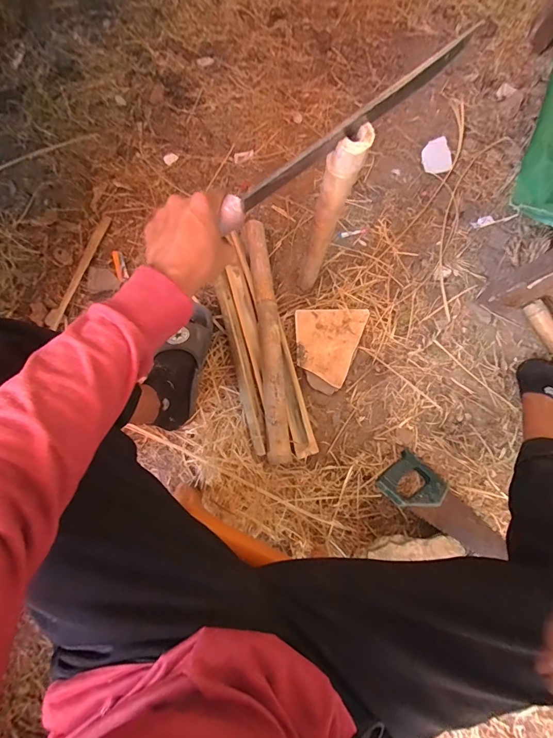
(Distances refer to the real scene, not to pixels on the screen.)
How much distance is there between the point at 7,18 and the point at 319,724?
1428 millimetres

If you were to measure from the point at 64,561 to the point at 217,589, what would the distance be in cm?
16.1

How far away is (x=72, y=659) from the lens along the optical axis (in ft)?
1.167

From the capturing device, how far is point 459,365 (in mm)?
759

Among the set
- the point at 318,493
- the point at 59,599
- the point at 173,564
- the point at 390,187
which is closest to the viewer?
the point at 59,599

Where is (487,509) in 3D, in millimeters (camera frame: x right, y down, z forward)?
(401, 267, 715)

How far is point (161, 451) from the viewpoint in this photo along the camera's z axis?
720mm

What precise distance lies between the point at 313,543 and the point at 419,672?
11.71 inches

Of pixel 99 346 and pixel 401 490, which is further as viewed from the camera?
pixel 401 490

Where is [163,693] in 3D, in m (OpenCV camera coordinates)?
(-0.091, 0.260, 0.301)

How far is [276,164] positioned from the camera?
882 mm

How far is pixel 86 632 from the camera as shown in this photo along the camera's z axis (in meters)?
0.342

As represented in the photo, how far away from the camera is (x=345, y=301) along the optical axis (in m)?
0.786

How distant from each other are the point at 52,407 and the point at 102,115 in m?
0.870

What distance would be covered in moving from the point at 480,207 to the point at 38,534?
3.218 ft

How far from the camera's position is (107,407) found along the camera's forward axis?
0.977ft

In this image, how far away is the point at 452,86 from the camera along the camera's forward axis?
2.924 feet

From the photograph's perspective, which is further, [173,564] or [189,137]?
[189,137]

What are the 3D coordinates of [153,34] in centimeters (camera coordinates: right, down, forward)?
(-29.2, -79.3, 89.3)

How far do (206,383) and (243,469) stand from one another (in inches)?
7.40

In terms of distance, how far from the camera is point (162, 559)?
39.3cm

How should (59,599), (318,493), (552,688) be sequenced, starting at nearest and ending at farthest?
(552,688) → (59,599) → (318,493)
